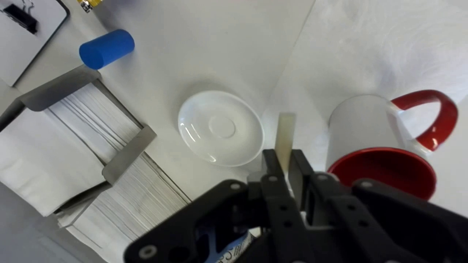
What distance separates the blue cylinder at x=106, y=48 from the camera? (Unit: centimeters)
29.3 cm.
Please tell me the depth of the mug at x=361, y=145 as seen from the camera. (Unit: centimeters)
22.2 cm.
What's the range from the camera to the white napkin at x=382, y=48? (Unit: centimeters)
26.4 cm.
